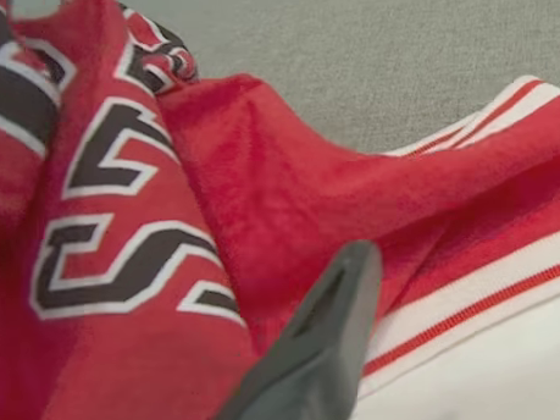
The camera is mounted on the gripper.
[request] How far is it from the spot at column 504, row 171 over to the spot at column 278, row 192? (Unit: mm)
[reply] 63
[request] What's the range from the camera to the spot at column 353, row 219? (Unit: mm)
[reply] 163
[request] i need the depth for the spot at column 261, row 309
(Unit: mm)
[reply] 173
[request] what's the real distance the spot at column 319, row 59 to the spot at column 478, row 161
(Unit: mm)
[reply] 148
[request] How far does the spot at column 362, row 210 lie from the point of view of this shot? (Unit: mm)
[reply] 162
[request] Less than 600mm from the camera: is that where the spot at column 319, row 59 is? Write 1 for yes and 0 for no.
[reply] 1
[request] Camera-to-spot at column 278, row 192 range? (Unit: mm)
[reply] 175
